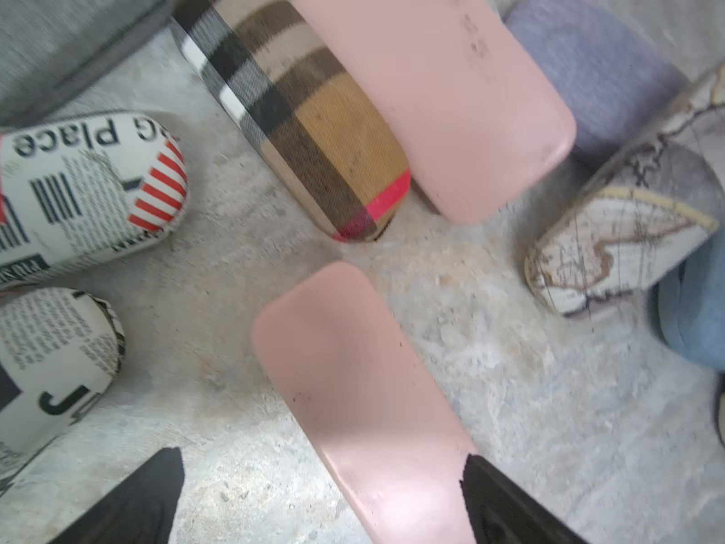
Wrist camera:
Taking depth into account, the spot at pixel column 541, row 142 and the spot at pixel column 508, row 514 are 16.2 centimetres apart.
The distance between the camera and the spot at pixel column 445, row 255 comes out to 19.9 centimetres.
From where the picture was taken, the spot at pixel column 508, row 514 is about 7.3 centimetres away.
